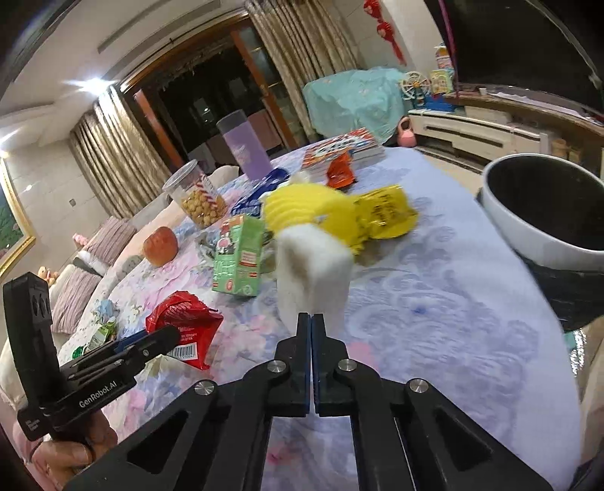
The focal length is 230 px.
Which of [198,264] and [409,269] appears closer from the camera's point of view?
[409,269]

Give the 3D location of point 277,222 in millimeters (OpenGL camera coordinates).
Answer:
(-26, 32, -203)

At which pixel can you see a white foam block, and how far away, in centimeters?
(313, 272), 12.5 centimeters

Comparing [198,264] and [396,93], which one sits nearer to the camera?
[198,264]

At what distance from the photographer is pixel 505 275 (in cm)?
12.5

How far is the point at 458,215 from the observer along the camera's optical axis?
0.604 ft

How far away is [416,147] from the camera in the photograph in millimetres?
1576

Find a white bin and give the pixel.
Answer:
[544,226]

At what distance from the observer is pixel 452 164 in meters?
1.20

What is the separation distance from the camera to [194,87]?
2.41 metres

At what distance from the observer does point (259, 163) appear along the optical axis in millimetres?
458

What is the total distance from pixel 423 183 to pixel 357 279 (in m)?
0.16

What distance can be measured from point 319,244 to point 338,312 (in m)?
0.05

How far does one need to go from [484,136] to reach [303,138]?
2.13 metres

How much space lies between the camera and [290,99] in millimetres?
2136

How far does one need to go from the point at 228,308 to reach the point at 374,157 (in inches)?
13.47

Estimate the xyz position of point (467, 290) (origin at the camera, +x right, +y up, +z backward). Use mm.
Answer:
(116, -22, -138)

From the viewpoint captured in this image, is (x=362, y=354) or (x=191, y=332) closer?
(x=362, y=354)

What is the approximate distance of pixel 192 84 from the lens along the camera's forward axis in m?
2.36
